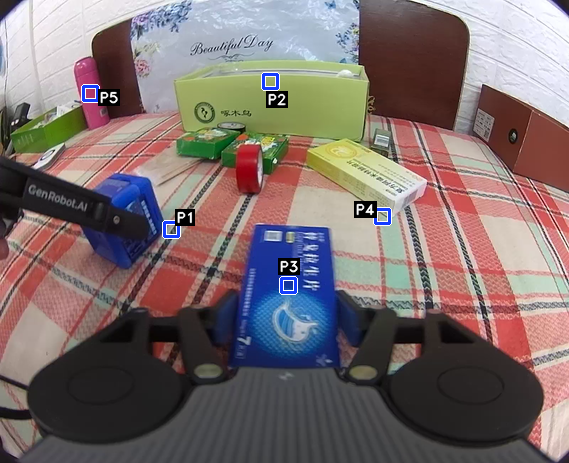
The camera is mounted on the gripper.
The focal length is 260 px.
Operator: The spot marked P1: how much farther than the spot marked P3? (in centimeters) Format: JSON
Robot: {"value_cm": 7.8}
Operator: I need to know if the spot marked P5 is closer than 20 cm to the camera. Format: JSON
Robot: {"value": false}
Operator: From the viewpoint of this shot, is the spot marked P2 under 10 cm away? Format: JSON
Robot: {"value": false}
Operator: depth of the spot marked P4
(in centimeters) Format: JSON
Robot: {"value_cm": 23.0}
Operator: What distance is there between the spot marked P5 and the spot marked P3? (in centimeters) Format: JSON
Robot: {"value_cm": 67.5}
